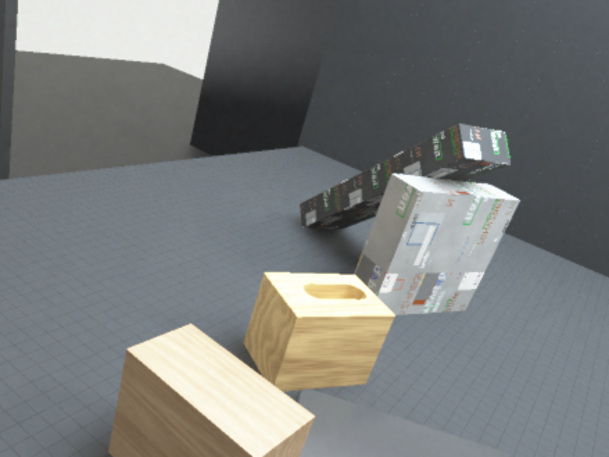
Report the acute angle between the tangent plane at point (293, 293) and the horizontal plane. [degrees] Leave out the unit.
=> 0
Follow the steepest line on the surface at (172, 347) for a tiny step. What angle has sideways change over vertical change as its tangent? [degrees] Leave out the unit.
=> 90
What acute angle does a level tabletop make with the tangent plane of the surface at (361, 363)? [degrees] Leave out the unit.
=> 90
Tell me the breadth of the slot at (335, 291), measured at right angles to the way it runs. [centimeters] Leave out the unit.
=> 2.0
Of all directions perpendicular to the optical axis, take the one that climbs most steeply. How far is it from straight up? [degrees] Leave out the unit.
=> 21
